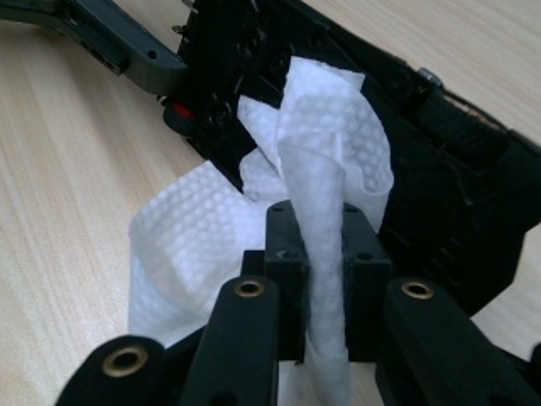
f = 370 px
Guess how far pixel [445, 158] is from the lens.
7.8 cm
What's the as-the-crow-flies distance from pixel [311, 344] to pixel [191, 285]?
4.2 cm
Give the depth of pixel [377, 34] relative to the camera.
21.4 cm
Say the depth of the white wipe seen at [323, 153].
8.9 cm
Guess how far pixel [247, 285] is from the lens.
7.2 cm
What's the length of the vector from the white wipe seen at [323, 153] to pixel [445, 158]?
2.7 cm
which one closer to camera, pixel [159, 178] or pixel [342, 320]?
Pixel [342, 320]
